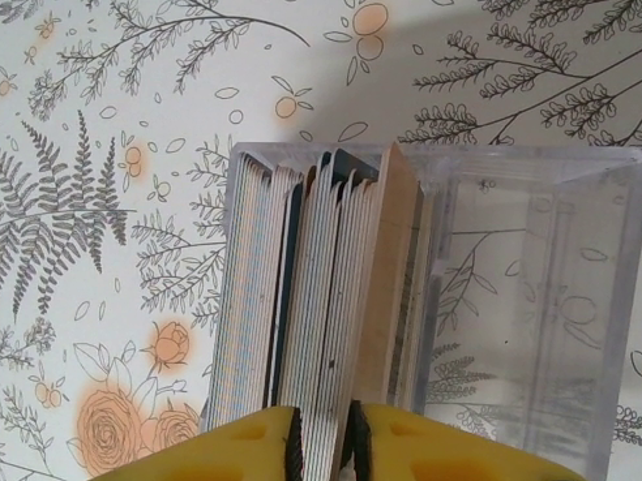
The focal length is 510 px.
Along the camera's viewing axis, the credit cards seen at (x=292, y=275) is 111 millimetres out.
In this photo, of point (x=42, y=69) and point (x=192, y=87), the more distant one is point (x=42, y=69).
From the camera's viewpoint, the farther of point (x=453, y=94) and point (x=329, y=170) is point (x=453, y=94).
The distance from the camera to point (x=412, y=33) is 167 millimetres.
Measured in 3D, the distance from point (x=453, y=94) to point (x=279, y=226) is 82 millimetres.
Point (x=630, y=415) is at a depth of 138 millimetres.
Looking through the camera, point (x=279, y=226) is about 113 millimetres away.
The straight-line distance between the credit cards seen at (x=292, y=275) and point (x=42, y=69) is 217 millimetres.
